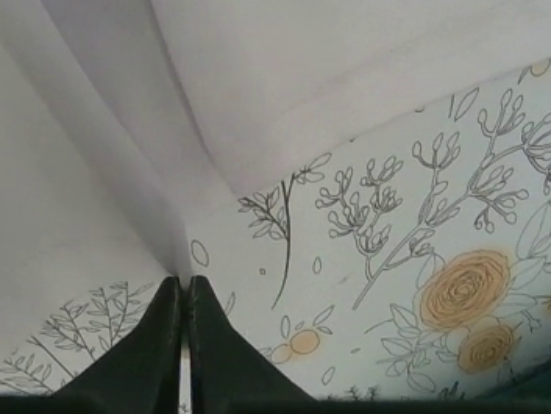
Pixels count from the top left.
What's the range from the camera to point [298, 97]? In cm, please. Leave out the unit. 17.3
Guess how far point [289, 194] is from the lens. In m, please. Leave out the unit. 0.192
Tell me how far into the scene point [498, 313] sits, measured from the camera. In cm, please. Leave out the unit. 26.1
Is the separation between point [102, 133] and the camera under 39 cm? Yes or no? yes
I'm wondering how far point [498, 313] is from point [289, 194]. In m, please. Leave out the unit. 0.119
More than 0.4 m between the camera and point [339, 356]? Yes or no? no
